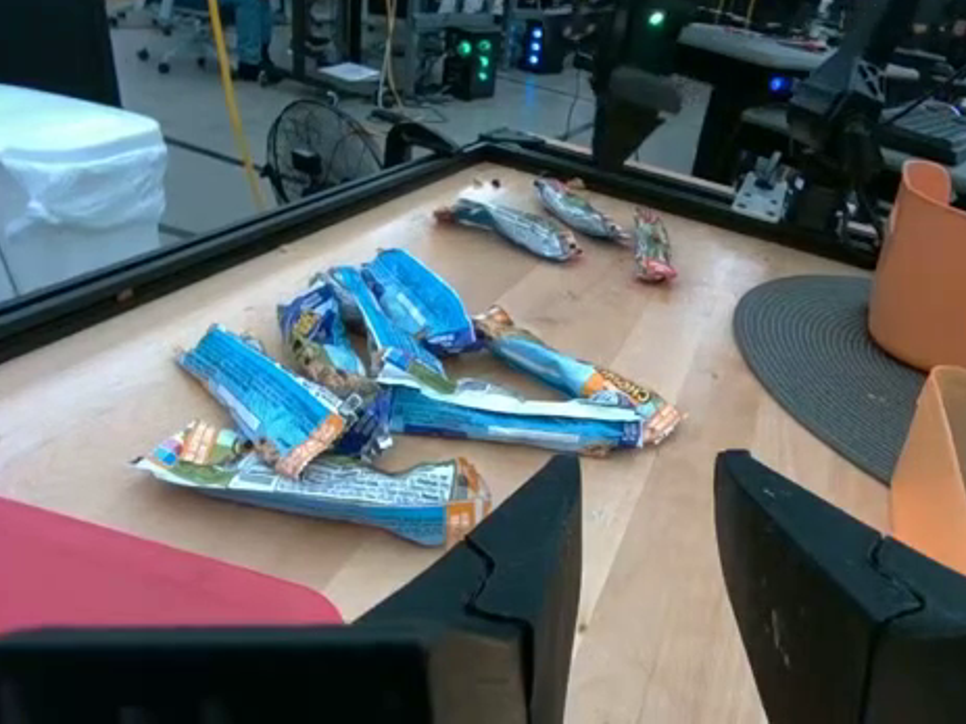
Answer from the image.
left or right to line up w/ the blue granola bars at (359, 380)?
Left.
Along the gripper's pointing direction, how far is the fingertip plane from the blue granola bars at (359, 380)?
About 7.6 inches.
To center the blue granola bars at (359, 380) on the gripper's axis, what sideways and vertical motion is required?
Left: 4.5 inches; down: 2.5 inches.
